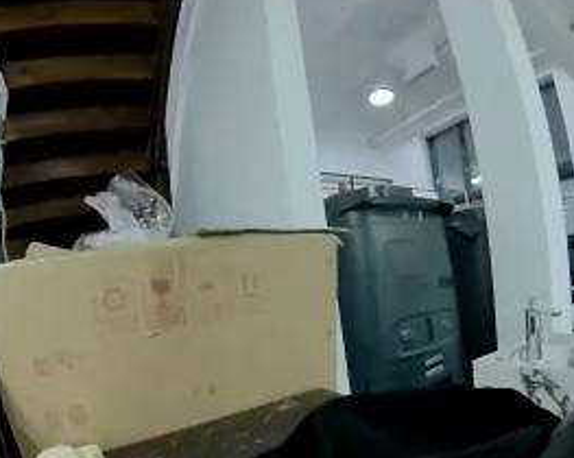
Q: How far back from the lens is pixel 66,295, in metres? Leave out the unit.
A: 0.388
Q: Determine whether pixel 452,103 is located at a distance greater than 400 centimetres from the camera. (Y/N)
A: Y.
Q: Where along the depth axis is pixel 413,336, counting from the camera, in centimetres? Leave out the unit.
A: 100.7
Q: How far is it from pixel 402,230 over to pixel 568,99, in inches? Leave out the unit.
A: 200.8
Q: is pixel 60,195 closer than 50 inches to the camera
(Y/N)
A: N.
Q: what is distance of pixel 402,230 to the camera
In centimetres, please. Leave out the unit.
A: 110.8
